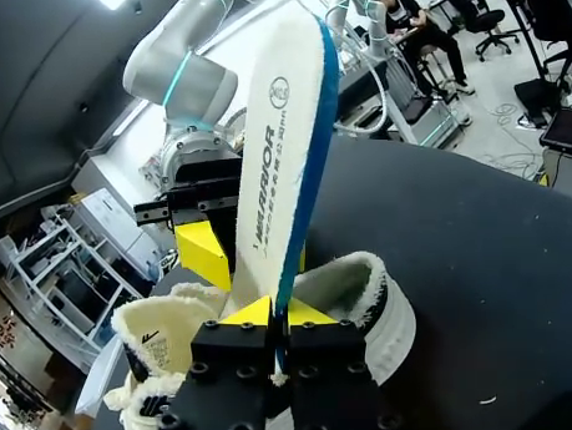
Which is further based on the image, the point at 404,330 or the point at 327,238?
the point at 327,238

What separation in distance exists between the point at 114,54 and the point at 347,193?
14.251 ft

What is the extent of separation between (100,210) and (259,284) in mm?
4368

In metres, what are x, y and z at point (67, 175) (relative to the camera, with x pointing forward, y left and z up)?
(3.462, 3.879, 0.661)

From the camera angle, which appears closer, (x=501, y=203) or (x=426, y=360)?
(x=426, y=360)

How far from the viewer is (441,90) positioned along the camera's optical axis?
2.04 metres

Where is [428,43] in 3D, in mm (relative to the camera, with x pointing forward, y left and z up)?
(1681, -1252, 1476)

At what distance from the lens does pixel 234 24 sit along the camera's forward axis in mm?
3829

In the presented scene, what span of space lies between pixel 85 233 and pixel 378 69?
13.266 feet

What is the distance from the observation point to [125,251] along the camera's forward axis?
11.339 feet

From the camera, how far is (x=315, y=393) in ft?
0.20

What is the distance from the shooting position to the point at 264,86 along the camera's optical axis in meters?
0.09

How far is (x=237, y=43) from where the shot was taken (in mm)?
3925

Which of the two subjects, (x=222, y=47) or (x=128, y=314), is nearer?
(x=128, y=314)

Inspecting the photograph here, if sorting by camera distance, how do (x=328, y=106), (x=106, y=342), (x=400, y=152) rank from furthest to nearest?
1. (x=106, y=342)
2. (x=400, y=152)
3. (x=328, y=106)

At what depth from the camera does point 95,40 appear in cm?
219.3

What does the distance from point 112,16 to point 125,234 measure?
3300 millimetres

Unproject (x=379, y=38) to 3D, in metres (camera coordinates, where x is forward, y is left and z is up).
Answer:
(1.386, -0.634, 1.170)

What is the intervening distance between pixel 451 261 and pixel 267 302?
13.0 centimetres

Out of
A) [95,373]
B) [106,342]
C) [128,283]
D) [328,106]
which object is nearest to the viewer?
[328,106]

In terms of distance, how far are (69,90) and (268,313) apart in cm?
428.5

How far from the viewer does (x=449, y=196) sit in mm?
197

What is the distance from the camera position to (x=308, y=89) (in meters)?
0.07
